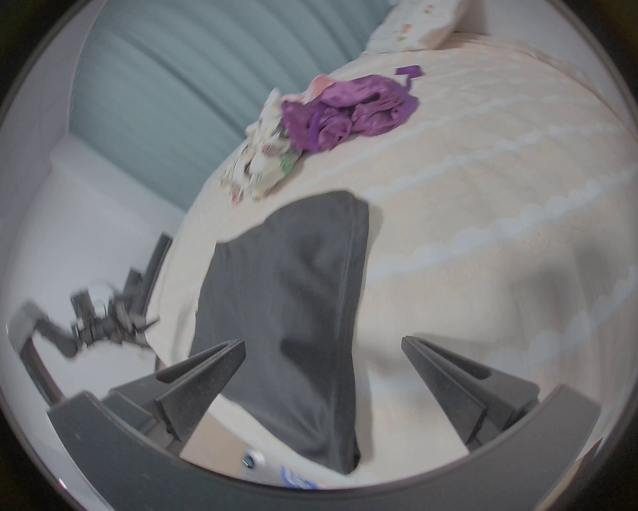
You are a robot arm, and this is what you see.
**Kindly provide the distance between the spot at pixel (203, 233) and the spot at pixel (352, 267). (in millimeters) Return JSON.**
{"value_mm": 570}

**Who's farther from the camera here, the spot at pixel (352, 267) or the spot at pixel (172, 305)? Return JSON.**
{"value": "spot at pixel (172, 305)"}

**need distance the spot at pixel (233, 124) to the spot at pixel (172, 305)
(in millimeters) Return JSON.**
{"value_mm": 1609}

